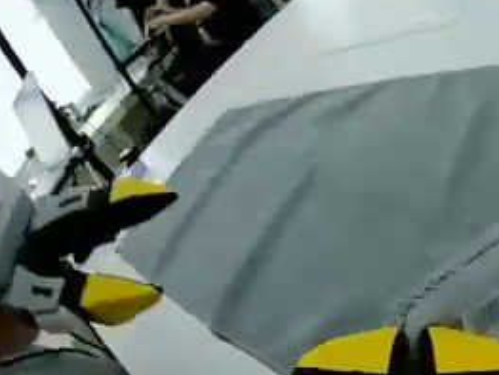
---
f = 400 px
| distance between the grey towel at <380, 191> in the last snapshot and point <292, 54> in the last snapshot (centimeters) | 52.5 |
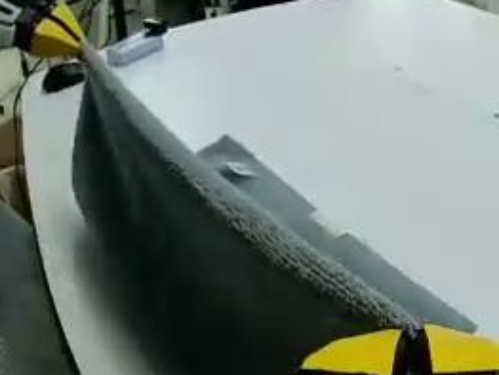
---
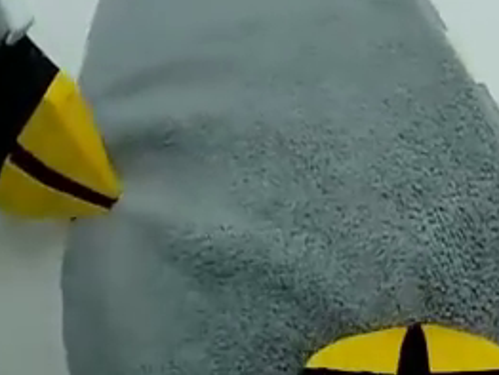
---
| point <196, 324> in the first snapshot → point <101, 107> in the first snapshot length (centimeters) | 285.7 |
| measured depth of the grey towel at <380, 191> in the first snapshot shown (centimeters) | 33.4 |
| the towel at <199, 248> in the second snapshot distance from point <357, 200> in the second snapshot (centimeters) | 23.3 |
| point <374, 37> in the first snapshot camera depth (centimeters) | 59.1 |
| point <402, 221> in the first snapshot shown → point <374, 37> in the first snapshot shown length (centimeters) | 41.0 |
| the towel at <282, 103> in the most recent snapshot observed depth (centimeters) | 16.0 |
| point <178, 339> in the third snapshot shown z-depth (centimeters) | 12.4 |
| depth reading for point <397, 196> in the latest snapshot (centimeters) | 13.2 |
